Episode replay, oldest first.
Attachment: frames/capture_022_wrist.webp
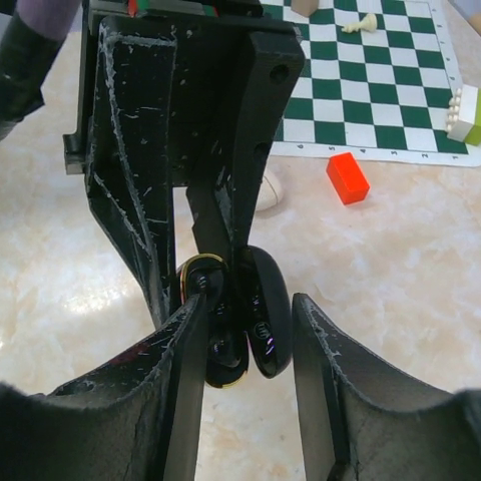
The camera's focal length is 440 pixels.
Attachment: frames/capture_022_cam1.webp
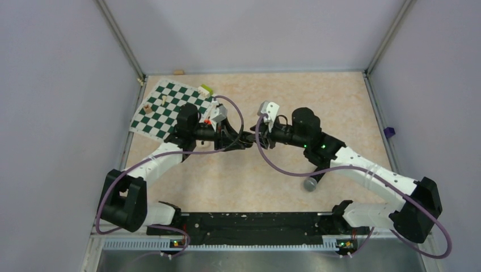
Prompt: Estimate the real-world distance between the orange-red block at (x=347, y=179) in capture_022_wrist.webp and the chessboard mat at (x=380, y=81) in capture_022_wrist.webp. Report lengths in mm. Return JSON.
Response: {"result_mm": 192}

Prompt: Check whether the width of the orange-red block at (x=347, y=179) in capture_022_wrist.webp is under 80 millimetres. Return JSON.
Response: {"result": true}

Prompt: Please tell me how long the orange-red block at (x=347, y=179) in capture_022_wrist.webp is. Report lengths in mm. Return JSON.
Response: {"result_mm": 57}

